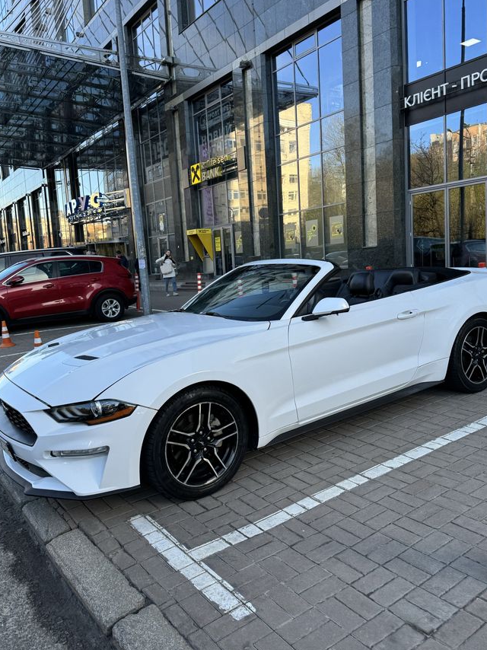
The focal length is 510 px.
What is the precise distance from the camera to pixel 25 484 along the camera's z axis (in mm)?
3191

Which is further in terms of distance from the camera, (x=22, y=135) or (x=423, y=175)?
(x=22, y=135)

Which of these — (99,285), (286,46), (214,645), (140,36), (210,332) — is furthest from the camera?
(140,36)

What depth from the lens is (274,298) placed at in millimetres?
4153

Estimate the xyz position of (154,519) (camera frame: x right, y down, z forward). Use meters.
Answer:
(-0.55, 1.21, 3.24)

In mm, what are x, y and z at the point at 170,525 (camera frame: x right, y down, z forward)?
(-440, 1216, 3151)

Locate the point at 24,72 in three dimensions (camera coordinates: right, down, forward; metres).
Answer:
(-9.39, -10.83, 22.00)

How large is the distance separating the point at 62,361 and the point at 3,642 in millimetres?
1685

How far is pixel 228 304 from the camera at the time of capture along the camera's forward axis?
4.49m

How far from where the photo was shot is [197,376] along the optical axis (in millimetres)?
3225

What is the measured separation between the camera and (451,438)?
4120 millimetres

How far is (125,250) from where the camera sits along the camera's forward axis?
32.4m

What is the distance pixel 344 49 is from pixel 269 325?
15.3 meters

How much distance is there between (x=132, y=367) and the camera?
319 cm

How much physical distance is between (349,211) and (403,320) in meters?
12.8

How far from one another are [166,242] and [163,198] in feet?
7.63

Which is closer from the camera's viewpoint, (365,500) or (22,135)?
(365,500)

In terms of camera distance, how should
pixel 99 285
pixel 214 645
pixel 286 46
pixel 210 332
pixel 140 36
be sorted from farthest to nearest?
1. pixel 140 36
2. pixel 286 46
3. pixel 99 285
4. pixel 210 332
5. pixel 214 645

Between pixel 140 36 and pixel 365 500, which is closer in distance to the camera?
pixel 365 500

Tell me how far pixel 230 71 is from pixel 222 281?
18.9 metres

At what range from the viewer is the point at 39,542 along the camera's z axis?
322cm

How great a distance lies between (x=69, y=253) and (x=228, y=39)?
1297cm

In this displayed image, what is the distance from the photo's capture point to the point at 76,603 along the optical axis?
265 centimetres
